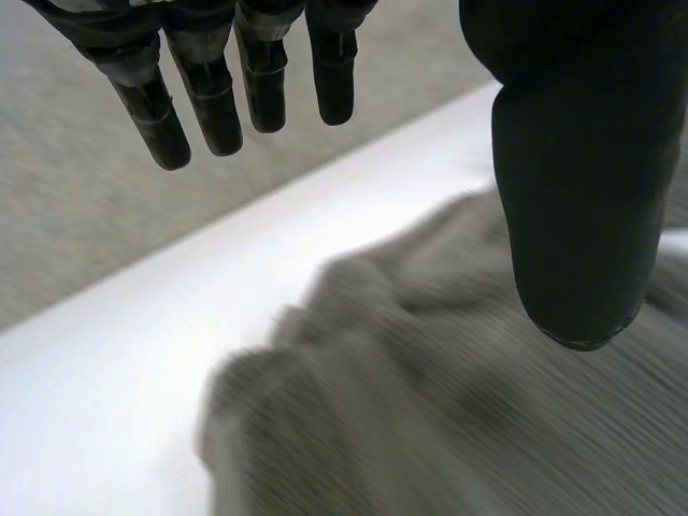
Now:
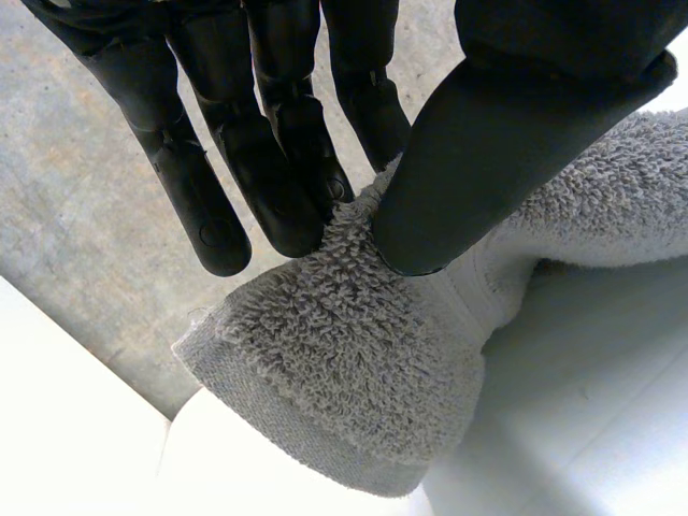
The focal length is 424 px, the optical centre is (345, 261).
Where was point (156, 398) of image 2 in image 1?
out of view
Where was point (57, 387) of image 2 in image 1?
out of view
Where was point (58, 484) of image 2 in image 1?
out of view
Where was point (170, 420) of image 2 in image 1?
out of view
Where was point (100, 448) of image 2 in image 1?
out of view
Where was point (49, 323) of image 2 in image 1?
out of view
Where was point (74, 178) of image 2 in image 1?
out of view
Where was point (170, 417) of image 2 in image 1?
out of view
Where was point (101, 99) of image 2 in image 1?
out of view
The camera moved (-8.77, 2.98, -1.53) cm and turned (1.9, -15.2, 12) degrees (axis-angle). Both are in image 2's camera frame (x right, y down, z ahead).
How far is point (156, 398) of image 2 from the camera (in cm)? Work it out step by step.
Match in image 1: out of view, so can't triangulate
Estimated depth ≈ 70.1 cm
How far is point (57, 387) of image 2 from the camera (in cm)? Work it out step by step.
Match in image 1: out of view, so can't triangulate
Estimated depth ≈ 53.4 cm
